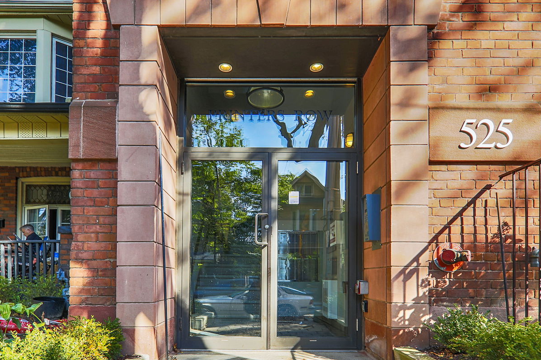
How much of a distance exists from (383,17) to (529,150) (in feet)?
6.00

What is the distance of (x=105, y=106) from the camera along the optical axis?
4.19 meters

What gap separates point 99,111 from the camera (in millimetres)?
4186

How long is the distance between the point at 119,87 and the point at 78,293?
1915mm

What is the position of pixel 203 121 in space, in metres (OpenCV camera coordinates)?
(-0.78, -0.68, 5.23)

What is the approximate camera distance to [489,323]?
3.62m

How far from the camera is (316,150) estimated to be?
518cm

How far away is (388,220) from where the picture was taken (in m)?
4.16

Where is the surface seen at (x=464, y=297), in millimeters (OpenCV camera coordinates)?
(1778, 1081, 4258)

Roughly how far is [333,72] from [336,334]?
2.88m

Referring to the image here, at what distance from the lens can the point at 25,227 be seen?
25.3ft

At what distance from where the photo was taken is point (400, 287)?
4.02m

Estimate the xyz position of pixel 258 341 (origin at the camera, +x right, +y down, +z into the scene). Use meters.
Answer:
(-0.13, 1.72, 4.90)

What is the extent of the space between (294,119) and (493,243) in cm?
241

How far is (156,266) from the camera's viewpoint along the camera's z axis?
4.06m

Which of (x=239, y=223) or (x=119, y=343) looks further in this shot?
(x=239, y=223)

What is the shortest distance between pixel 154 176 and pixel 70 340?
150 centimetres

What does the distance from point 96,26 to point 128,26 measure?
0.41 meters

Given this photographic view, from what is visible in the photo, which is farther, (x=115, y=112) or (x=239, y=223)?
(x=239, y=223)

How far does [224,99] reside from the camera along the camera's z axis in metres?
5.26
